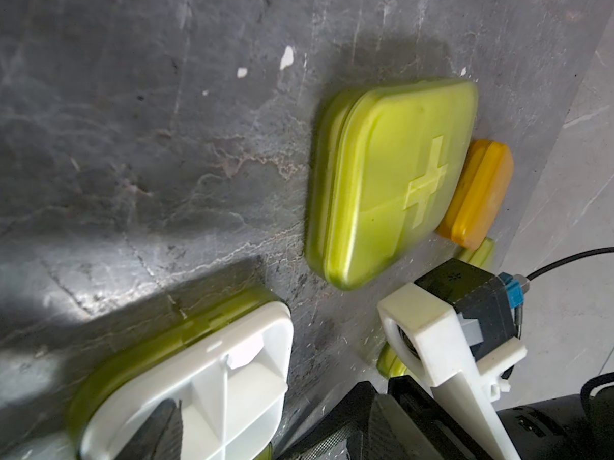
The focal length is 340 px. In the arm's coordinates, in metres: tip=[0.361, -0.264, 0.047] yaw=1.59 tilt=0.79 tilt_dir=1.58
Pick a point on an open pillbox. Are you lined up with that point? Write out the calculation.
Open pillbox: at (210, 400)
Where the gripper would land, going straight down: (236, 382)
Error right in the image ≈ -0.011 m
Error up in the image ≈ 0.003 m
Image right, in the arm's axes = (cos(yaw), sin(yaw)) = (cos(1.59), sin(1.59)) = (-0.019, 1.000)
Image up, in the arm's axes = (-sin(yaw), cos(yaw)) = (-1.000, -0.019)
Move = error right × image right + error up × image up = -0.011 × (-0.019, 1.000) + 0.003 × (-1.000, -0.019) = (-0.003, -0.011) m
Goal = tip + move = (0.361, -0.264) + (-0.003, -0.011) = (0.358, -0.275) m
Distance to move = √((-0.003)² + (-0.011)²) = 0.011 m
Lined up (within 0.02 m)? 0.011 < 0.02, so yes
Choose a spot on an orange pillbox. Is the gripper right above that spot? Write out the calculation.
Orange pillbox: at (474, 195)
Where the gripper would land, going straight down: (236, 382)
Error right in the image ≈ 0.203 m
Error up in the image ≈ 0.001 m
Image right, in the arm's axes = (cos(yaw), sin(yaw)) = (cos(1.59), sin(1.59)) = (-0.019, 1.000)
Image up, in the arm's axes = (-sin(yaw), cos(yaw)) = (-1.000, -0.019)
Move = error right × image right + error up × image up = 0.203 × (-0.019, 1.000) + 0.001 × (-1.000, -0.019) = (-0.005, 0.203) m
Goal = tip + move = (0.361, -0.264) + (-0.005, 0.203) = (0.356, -0.061) m
Distance to move = √((-0.005)² + 0.203²) = 0.203 m
Lined up (within 0.02 m)? 0.203 ≥ 0.02, so no
